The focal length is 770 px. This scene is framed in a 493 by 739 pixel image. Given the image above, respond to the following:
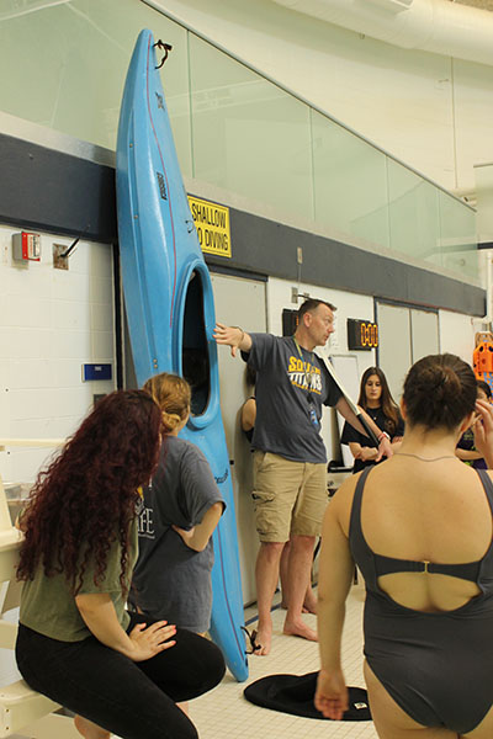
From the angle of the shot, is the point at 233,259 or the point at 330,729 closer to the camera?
the point at 330,729

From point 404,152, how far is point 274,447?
8.30 metres

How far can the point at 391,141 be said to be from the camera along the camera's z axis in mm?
10945

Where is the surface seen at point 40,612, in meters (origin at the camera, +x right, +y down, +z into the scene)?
(-0.50, 0.59, 1.86)

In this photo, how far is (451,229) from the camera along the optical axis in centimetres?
851

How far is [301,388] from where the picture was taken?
13.2 ft

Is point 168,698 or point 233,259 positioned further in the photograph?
point 233,259

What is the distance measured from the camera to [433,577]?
4.88 ft

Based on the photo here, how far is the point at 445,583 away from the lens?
148 centimetres

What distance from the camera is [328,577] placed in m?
1.65

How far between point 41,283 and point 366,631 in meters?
2.04

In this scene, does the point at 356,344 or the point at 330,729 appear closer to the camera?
the point at 330,729

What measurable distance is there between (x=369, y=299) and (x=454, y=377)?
4555 mm

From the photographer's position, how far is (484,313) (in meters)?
9.56

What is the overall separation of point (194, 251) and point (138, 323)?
20.4 inches

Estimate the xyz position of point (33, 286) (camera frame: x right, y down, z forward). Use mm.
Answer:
(-842, -330, 3049)

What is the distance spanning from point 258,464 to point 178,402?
5.10 ft

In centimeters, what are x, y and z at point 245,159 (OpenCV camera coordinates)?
(0, -125, 459)

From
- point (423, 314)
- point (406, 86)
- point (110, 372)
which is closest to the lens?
point (110, 372)

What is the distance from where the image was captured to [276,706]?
121 inches

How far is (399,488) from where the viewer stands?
1536 millimetres

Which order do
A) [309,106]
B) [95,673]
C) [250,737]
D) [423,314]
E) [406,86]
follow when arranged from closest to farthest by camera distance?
[95,673] < [250,737] < [309,106] < [423,314] < [406,86]

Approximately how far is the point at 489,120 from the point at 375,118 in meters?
2.25
